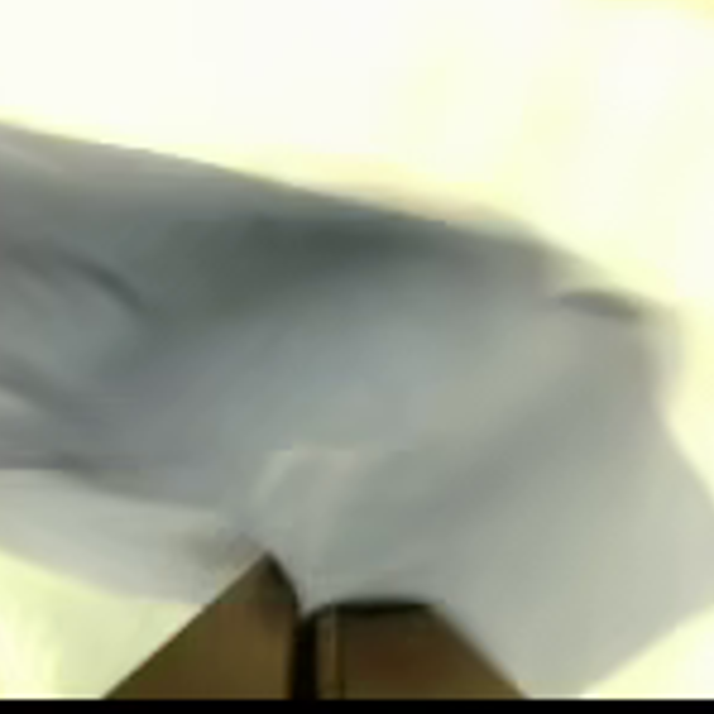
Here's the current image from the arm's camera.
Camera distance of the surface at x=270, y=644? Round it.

Approximately 0.15 m

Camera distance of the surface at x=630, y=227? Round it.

Approximately 0.59 m

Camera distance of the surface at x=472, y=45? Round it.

Approximately 0.65 m

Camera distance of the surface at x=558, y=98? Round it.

Approximately 0.63 m

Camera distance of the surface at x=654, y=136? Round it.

Approximately 0.60 m

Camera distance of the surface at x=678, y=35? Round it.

Approximately 0.62 m

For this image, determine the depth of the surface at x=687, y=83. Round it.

Approximately 0.61 m

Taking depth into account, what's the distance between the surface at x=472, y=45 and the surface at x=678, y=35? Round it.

Approximately 0.12 m

